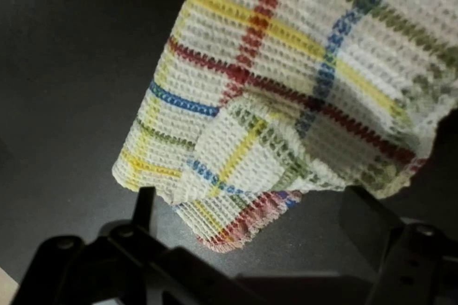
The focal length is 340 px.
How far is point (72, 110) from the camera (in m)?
0.29
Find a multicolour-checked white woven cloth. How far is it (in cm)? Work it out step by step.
Location: (283, 83)
Edge pixels: (132, 126), (437, 126)
Apparent span = 437 - 132 = 305 px
Physical span ≈ 16.4 cm
Depth = focal length * physical span / apparent span = 340 * 16.4 / 305 = 18.3 cm
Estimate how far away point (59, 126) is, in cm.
30.8
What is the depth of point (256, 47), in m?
0.18
